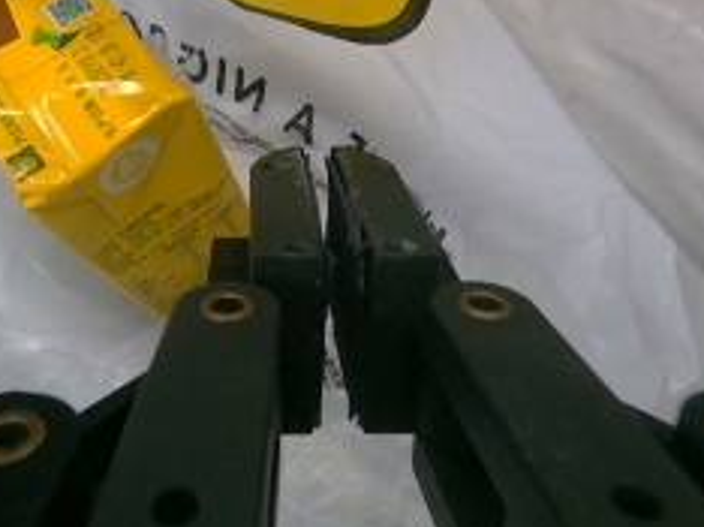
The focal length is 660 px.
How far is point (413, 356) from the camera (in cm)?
7.8
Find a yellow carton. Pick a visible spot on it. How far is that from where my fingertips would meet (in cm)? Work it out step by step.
Where the fingertips would meet: pixel (330, 221), depth ≈ 11.2 cm
Yellow carton: pixel (82, 118), depth ≈ 13.1 cm
Ahead = object depth - fingertip depth = 13.1 - 11.2 = 1.9 cm
Right of the fingertips ≈ -4.8 cm
Down from the fingertips ≈ -1.9 cm
Straight-line distance = √(ahead² + right² + down²) = √(1.9² + (-4.8)² + (-1.9)²) = 5.5 cm
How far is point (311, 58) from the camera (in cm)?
25.1
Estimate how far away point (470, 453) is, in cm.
6.6
